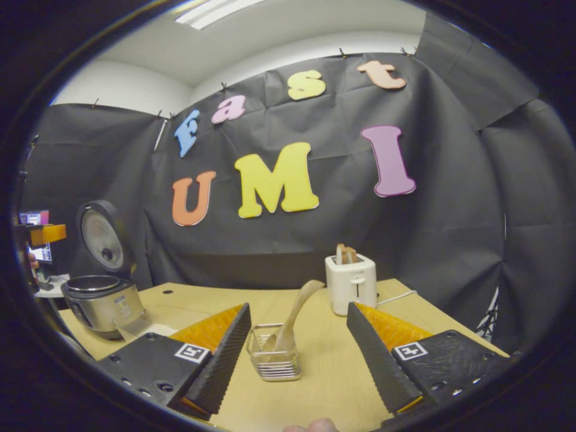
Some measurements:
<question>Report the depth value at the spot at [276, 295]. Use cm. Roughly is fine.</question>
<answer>69</answer>
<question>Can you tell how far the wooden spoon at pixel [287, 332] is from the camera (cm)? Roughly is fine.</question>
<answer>25</answer>
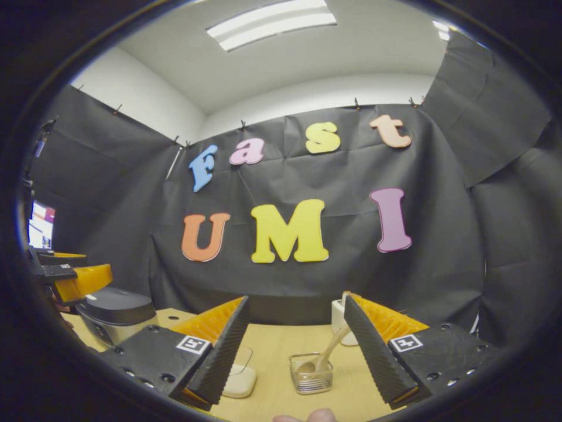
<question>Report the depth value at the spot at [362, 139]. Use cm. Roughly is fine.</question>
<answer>95</answer>
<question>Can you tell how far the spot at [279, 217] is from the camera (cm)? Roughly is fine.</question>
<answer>90</answer>
